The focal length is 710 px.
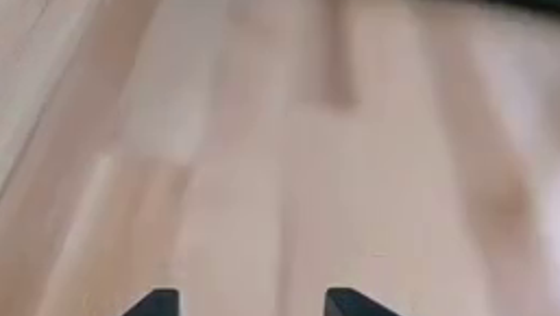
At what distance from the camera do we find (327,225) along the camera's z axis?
12.75 inches

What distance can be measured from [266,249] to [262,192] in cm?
3.9

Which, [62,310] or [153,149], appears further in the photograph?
[153,149]

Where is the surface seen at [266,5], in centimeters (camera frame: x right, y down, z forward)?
(-1.1, -10.5, 50.2)

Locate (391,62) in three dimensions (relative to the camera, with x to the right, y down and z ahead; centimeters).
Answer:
(7.0, -6.1, 47.2)

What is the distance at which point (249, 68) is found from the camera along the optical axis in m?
0.424

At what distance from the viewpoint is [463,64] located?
49.6 cm

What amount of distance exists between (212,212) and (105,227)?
0.161 feet

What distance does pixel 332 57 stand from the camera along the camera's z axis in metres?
0.459

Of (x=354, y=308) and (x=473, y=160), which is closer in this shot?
(x=354, y=308)

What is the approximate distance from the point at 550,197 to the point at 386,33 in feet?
0.575

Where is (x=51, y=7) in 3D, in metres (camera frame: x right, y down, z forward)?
(-0.142, -0.093, 0.428)

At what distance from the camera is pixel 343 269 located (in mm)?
303

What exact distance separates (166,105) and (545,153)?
0.713ft

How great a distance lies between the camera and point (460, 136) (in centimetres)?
41.7

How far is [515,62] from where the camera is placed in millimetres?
519

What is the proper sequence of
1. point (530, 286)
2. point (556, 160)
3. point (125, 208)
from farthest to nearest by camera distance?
point (556, 160)
point (530, 286)
point (125, 208)

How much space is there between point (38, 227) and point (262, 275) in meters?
0.093

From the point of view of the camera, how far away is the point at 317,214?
0.328 m

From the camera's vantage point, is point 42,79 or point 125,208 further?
point 42,79

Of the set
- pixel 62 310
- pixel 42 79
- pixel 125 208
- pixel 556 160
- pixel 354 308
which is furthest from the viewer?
pixel 556 160

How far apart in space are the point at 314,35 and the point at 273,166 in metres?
0.157

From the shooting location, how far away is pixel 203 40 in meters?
0.439
